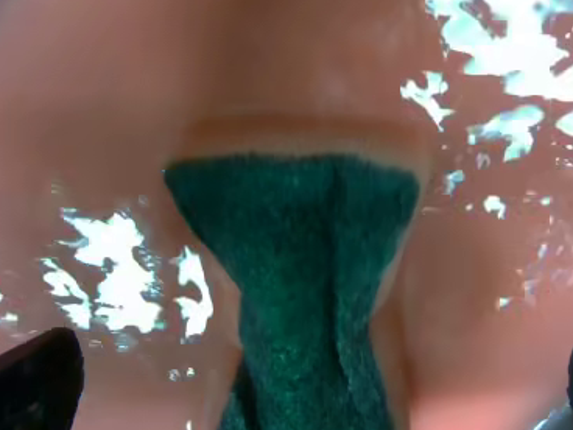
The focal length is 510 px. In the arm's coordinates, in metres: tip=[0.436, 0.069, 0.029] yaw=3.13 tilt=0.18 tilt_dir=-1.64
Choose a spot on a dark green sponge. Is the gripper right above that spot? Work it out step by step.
Dark green sponge: pixel (299, 217)
Spot straight below the gripper: (321, 313)
Error right in the image: about -0.004 m
Error up in the image: about 0.021 m
Image right, in the arm's axes = (cos(yaw), sin(yaw)) = (cos(3.13), sin(3.13)) = (-1.000, 0.012)
Image up, in the arm's axes = (-sin(yaw), cos(yaw)) = (-0.012, -1.000)
Move = error right * image right + error up * image up = -0.004 * (-1.000, 0.012) + 0.021 * (-0.012, -1.000) = (0.004, -0.021) m
New position = tip + move = (0.436, 0.069) + (0.004, -0.021) = (0.440, 0.048) m
Distance to move = sqrt(0.004^2 + (-0.021)^2) = 0.021 m
Lined up (within 0.02 m)? 0.021 >= 0.02, so no
